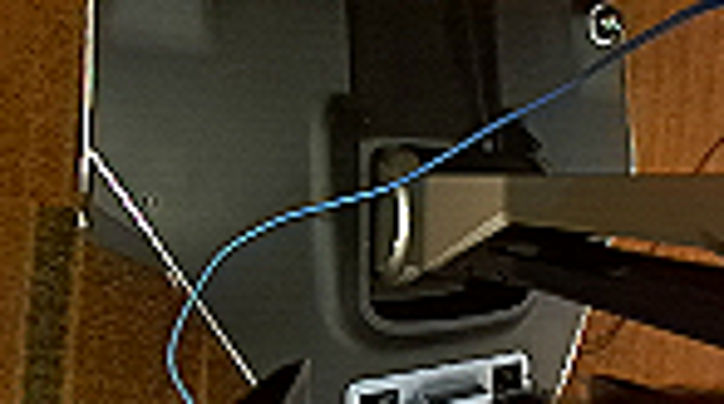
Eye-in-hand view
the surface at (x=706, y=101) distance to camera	113.6 centimetres
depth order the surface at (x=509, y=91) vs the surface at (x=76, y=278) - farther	The surface at (x=76, y=278)
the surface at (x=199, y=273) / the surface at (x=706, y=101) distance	132.1 centimetres
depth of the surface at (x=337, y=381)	40.9 centimetres
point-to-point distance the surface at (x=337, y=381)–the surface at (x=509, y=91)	37.0 centimetres
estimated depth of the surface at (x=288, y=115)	41.7 centimetres
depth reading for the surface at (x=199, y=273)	38.2 centimetres
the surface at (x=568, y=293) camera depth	25.4 centimetres
